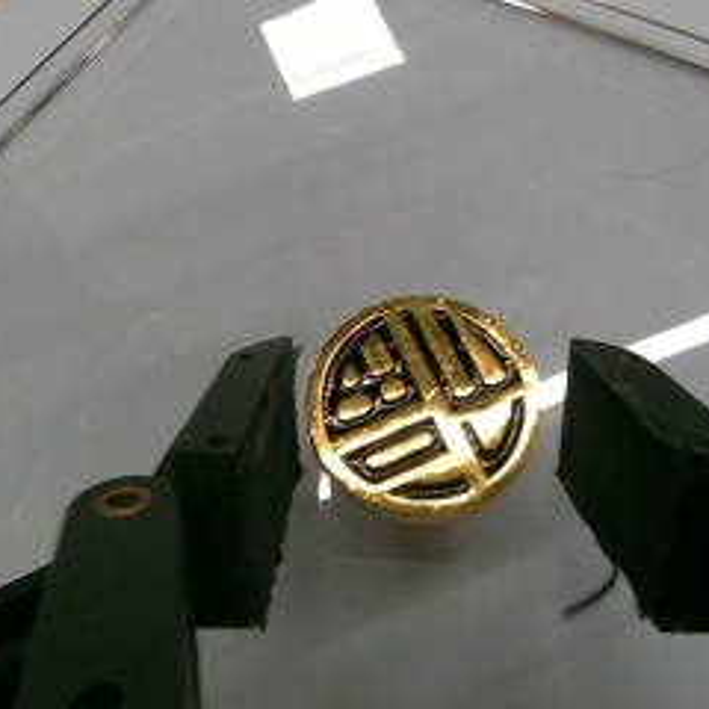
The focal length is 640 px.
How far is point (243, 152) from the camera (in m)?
0.16
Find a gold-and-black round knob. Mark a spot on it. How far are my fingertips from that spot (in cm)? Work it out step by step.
Where the fingertips would meet: pixel (433, 391), depth ~ 11.2 cm
Gold-and-black round knob: pixel (420, 406), depth ~ 9.0 cm
Forward = object depth - fingertip depth = 9.0 - 11.2 = -2.2 cm
Right of the fingertips ~ -0.4 cm
Down from the fingertips ~ 0.1 cm
Distance = sqrt(forward**2 + right**2 + down**2) = sqrt((-2.2)**2 + (-0.4)**2 + 0.1**2) = 2.2 cm
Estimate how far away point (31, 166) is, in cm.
15.5
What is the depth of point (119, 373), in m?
0.13
